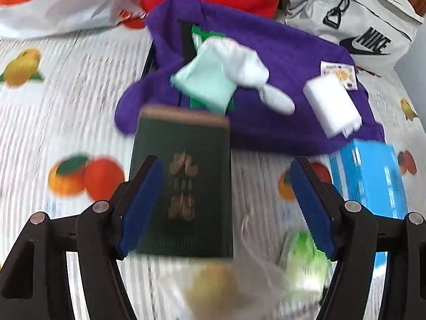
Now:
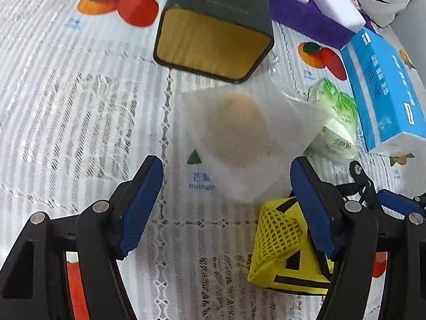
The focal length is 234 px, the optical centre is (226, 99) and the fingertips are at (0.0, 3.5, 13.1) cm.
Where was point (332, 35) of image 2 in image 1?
[320, 145]
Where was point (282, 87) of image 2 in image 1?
[255, 248]
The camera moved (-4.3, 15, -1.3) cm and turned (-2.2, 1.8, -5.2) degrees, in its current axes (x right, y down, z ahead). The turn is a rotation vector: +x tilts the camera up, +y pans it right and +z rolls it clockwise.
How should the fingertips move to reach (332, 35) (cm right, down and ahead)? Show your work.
Match in image 1: (320, 145)
Lens distortion: too large to triangulate
Depth by eye ≈ 28.8 cm
Right of the camera ≈ 14.4 cm
Down from the camera ≈ -8.8 cm
Offset = (right, down, depth) − fingertips = (14.4, -8.8, 28.8) − (0.0, 3.5, 13.1) = (14.4, -12.3, 15.7) cm
Between the fingers? no
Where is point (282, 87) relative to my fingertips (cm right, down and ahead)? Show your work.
Match in image 1: (255, 248)
Lens distortion: too large to triangulate
Depth by eye ≈ 22.3 cm
Right of the camera = (x − centre x) × depth ÷ focal length = (282 − 226) × 22.3 ÷ 234 = 5.3 cm
Down from the camera = (y − centre y) × depth ÷ focal length = (87 − 99) × 22.3 ÷ 234 = -1.1 cm
Offset = (right, down, depth) − fingertips = (5.3, -1.1, 22.3) − (0.0, 3.5, 13.1) = (5.3, -4.6, 9.2) cm
Between the fingers? no
